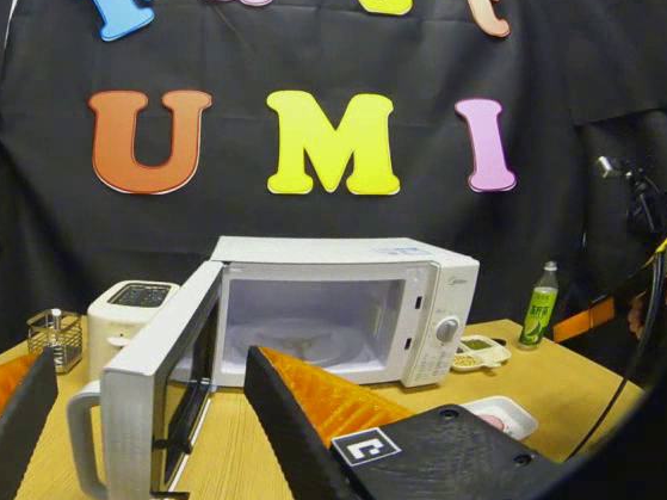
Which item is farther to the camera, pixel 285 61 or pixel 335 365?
pixel 285 61

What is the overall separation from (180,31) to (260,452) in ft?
3.353

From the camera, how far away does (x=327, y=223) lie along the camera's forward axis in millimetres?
925

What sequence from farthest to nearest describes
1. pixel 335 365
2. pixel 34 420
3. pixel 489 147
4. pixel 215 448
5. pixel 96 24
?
1. pixel 489 147
2. pixel 96 24
3. pixel 335 365
4. pixel 215 448
5. pixel 34 420

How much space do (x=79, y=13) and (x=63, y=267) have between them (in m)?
0.801

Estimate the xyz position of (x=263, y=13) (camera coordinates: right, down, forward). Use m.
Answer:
(-0.123, -0.691, 0.817)

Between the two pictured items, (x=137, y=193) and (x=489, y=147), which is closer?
(x=137, y=193)

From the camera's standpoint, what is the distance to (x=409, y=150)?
0.957m

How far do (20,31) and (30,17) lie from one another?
60 millimetres

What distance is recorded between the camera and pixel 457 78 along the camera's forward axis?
97.2cm

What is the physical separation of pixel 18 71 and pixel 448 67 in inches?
46.90

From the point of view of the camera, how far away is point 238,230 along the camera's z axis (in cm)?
86.9

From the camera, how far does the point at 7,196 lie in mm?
658

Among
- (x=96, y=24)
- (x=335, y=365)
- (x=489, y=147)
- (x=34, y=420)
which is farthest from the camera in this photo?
(x=489, y=147)

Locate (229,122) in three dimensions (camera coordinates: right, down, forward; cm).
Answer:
(-23.5, -34.5, 83.7)

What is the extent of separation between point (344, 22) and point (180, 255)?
82.9 cm

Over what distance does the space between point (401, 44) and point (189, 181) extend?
73.6cm

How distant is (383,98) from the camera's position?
93.6 centimetres

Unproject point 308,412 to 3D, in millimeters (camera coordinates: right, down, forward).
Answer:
(-2, 57, 111)

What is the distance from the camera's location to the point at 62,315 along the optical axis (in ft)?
1.536

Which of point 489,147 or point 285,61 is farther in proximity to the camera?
point 489,147

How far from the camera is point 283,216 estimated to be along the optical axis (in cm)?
89.7

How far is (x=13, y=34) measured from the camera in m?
0.578
